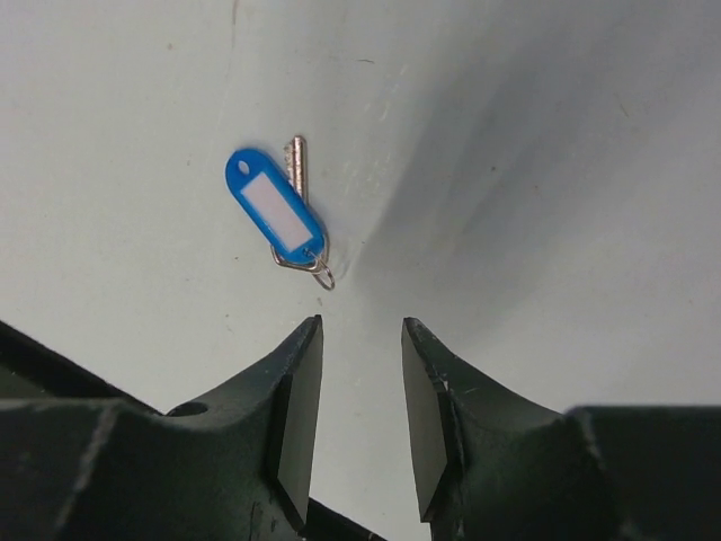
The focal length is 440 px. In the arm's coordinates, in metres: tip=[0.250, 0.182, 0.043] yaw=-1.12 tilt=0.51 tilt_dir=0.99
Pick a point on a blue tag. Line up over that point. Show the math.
Blue tag: at (259, 185)
Going straight down, the gripper lands at: (384, 281)
Gap right in the picture ≈ -0.047 m
Gap up in the picture ≈ 0.037 m
Picture right, in the arm's axes = (cos(yaw), sin(yaw)) = (cos(-1.12), sin(-1.12)) = (0.436, -0.900)
Picture up, in the arm's axes = (-sin(yaw), cos(yaw)) = (0.900, 0.436)
Move = gap right × picture right + gap up × picture up = -0.047 × (0.436, -0.900) + 0.037 × (0.900, 0.436) = (0.013, 0.058) m
New position = tip + move = (0.250, 0.182) + (0.013, 0.058) = (0.263, 0.240) m
Length of the move = √(0.013² + 0.058²) = 0.059 m
Already lined up (within 0.02 m)? 0.059 ≥ 0.02, so no
